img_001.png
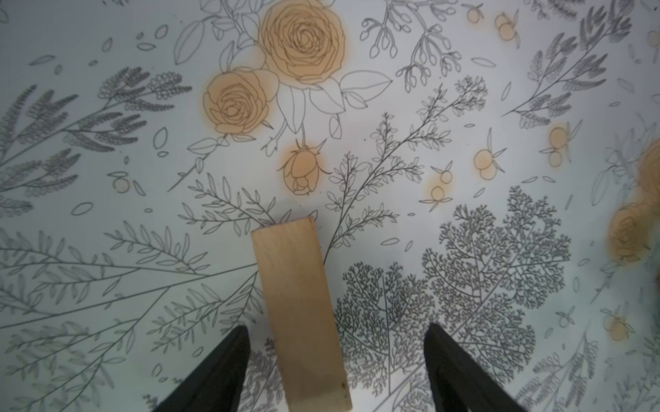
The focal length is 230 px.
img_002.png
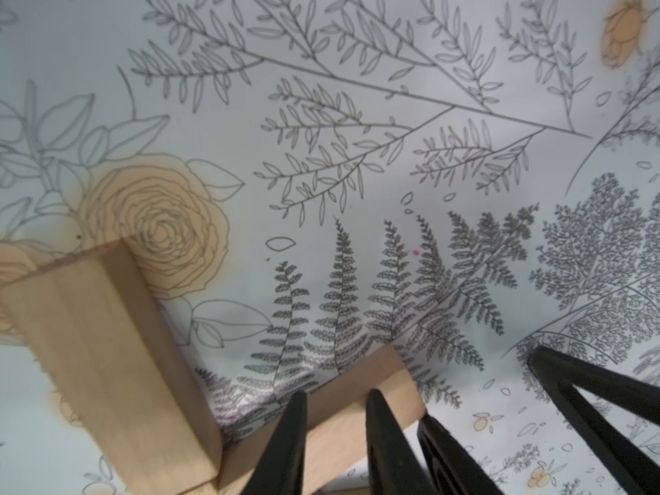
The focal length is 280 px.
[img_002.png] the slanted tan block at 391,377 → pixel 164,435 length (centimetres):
7.4
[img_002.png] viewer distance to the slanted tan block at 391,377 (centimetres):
10.1
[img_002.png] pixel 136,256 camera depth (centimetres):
8.2
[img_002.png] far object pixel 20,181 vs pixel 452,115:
pixel 452,115
